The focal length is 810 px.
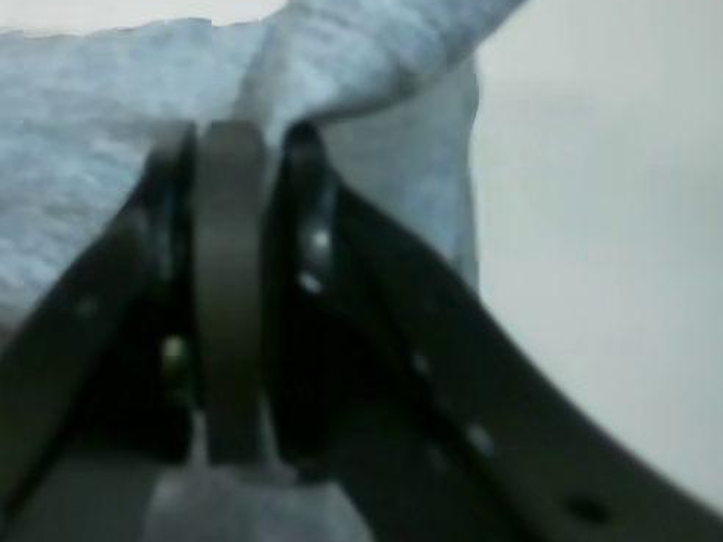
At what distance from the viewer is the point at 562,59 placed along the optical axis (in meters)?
0.257

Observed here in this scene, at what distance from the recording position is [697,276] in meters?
0.267

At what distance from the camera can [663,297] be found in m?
0.263

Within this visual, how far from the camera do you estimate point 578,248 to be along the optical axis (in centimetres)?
25.5

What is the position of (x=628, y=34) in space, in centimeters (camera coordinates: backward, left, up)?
(-26.4, -8.6, 7.7)

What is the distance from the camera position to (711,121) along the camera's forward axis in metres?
0.271

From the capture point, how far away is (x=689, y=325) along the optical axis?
0.266 m

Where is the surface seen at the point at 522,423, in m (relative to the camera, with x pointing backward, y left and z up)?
(-0.068, -0.013, -0.012)

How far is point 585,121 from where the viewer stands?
0.258 m

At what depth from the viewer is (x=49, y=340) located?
75mm

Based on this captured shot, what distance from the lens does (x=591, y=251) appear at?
0.842 feet
